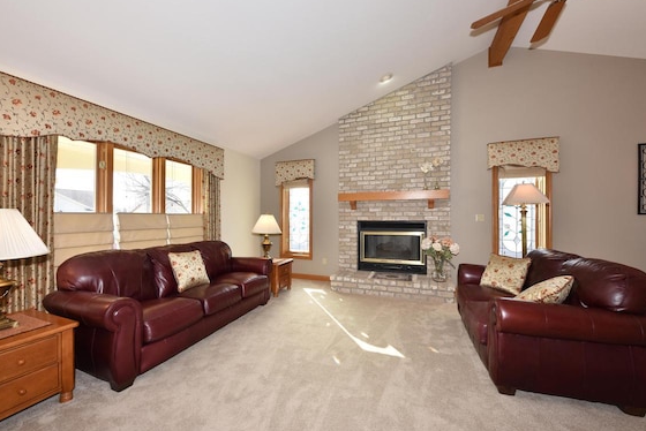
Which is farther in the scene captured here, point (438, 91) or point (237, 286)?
point (438, 91)

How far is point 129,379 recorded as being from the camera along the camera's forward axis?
2066 mm

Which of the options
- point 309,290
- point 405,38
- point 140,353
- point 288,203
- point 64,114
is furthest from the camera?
point 288,203

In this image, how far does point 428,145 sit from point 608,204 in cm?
254

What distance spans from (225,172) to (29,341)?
3583 mm

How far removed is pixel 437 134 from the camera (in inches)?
188

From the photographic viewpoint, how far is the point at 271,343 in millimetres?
2764

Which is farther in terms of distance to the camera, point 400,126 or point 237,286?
point 400,126

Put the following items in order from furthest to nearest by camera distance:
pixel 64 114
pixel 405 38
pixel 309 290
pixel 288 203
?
pixel 288 203
pixel 309 290
pixel 405 38
pixel 64 114

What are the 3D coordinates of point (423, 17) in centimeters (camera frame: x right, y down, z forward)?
(115, -225, 324)

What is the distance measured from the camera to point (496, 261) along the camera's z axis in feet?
10.7

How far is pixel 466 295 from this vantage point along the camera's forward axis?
297 centimetres

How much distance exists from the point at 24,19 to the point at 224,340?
2.98 meters

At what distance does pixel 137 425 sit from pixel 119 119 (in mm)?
3012

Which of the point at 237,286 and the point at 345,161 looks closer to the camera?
the point at 237,286

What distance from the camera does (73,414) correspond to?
1785mm

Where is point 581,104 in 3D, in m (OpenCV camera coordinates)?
(3.68, -1.58, 4.08)

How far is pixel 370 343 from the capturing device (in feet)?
9.22

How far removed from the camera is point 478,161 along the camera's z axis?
15.1 feet

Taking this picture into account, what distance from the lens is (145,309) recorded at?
7.76ft

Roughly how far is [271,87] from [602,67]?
459 cm

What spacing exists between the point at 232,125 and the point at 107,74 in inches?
70.2

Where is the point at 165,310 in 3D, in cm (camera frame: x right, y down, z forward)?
(-131, 79, 238)
